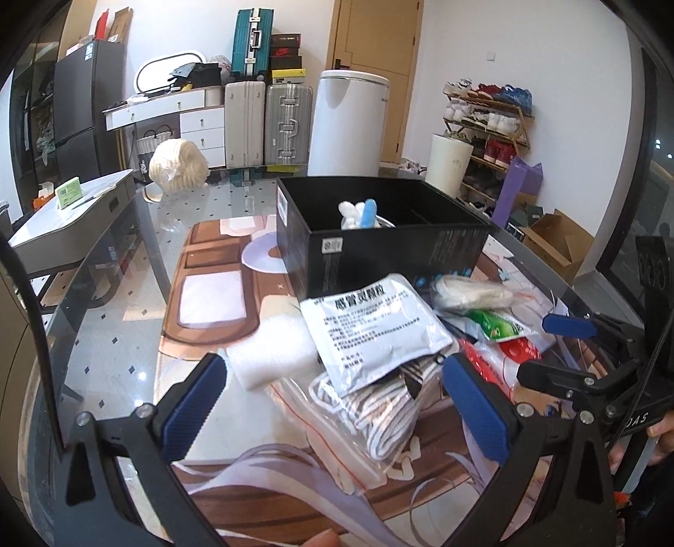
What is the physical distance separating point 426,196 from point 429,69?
2.580 metres

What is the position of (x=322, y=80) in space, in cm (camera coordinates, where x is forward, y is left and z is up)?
(36.3, 2.3, 35.6)

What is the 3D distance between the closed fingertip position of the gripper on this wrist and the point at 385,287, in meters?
0.062

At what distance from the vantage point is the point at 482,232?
0.686 feet

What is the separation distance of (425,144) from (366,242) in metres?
2.549

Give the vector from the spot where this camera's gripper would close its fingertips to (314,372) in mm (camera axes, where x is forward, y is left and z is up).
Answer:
(17, 12, -21)

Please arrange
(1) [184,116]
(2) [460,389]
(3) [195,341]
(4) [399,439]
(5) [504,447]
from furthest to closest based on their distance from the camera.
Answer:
(1) [184,116] > (3) [195,341] > (4) [399,439] > (2) [460,389] > (5) [504,447]

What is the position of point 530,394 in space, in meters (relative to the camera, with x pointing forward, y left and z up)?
(0.149, -0.157, -0.092)

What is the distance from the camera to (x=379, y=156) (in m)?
0.479

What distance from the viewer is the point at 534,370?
0.379 ft

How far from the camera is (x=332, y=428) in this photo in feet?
0.418

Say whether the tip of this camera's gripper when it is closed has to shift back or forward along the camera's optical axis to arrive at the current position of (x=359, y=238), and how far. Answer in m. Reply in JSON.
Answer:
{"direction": "forward", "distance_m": 0.033}

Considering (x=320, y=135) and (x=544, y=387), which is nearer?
(x=544, y=387)

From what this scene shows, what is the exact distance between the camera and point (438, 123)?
193.9 cm

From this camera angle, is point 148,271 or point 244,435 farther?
point 148,271

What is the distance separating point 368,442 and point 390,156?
9.561 ft

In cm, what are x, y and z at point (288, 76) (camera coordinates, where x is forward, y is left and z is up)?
(149.2, 35.7, 154.0)

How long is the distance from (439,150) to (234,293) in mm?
425

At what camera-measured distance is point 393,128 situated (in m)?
2.366

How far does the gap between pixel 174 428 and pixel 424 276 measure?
0.680 ft

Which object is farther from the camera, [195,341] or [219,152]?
[219,152]

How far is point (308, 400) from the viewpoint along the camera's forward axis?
13.4 cm

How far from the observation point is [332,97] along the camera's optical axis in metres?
0.369

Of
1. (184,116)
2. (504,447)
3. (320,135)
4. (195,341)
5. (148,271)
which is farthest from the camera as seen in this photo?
(184,116)

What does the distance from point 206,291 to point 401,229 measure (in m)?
0.168

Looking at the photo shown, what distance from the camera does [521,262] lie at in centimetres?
32.2

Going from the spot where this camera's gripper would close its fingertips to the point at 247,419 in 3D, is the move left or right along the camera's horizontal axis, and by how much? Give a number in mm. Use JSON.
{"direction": "left", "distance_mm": 50}
